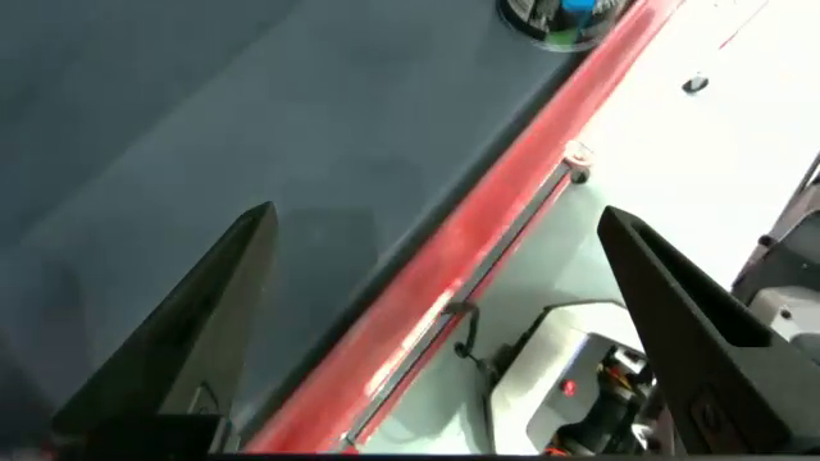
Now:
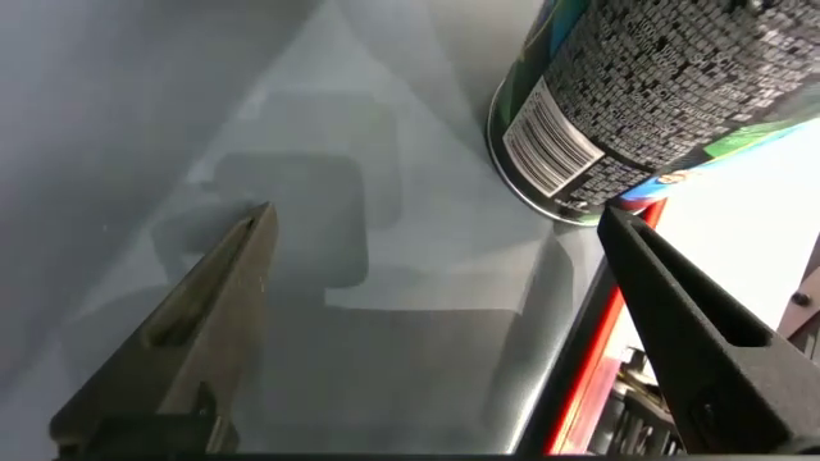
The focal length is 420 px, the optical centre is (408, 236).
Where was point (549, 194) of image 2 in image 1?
[525, 17]
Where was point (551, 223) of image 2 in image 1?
[526, 39]
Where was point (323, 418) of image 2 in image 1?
[374, 101]
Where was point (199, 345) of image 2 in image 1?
on the gripper
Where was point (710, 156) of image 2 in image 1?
out of view
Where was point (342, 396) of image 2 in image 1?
[386, 93]
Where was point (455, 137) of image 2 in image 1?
out of view
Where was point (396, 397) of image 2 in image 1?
[416, 98]
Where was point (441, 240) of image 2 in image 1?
[457, 33]
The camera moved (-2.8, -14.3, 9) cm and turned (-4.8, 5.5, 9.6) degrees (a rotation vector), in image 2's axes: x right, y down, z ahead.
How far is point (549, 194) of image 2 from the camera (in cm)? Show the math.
Match in image 1: (525, 17)
Lens distortion: small
With the camera's turn undone = (525, 17) rotated by (4.8, -5.5, -9.6) degrees = (445, -39)
Parallax in y = -39 - 194 = -233 px
Pixels from centre = -39 - 236 = -275 px
Depth = (focal length · move down - pixels from centre · move ahead) / parallax = (420 · (-14.3) - (-275) · 9) / (-233) = (-6006 - (-2475)) / (-233) = -3531 / (-233) = 15.2 cm
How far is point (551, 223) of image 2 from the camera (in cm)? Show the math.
Match in image 1: (526, 39)
Lens distortion: small
With the camera's turn undone = (526, 39) rotated by (4.8, -5.5, -9.6) degrees = (450, -16)
Parallax in y = -16 - 223 = -239 px
Pixels from centre = -16 - 236 = -252 px
Depth = (focal length · move down - pixels from centre · move ahead) / parallax = (420 · (-14.3) - (-252) · 9) / (-239) = (-6006 - (-2268)) / (-239) = -3738 / (-239) = 15.6 cm
